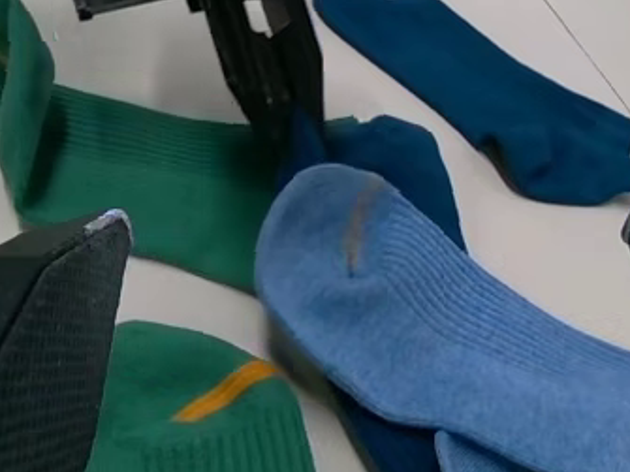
Say the depth of the spot at (448, 459). Give it in m. 0.213 m
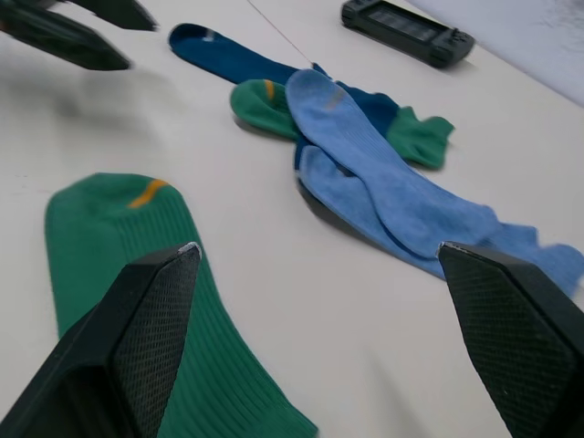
Say the depth of the spot at (529, 221). Give it in m. 0.316 m
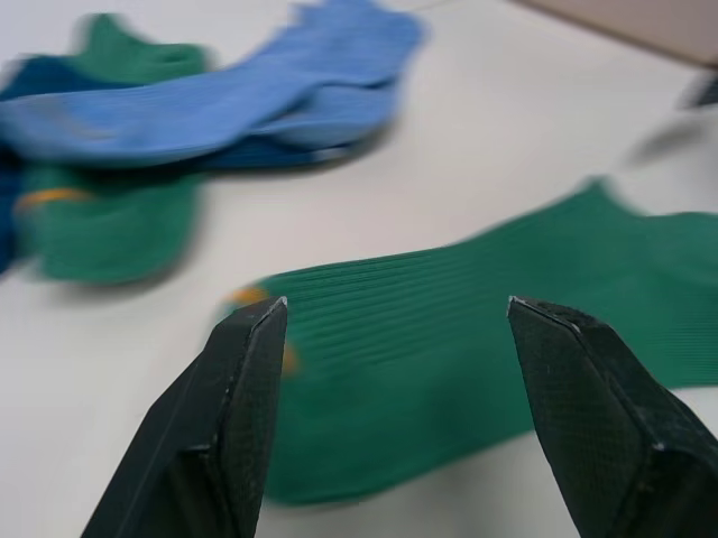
Say the depth of the spot at (698, 352). Give it in m. 0.164 m
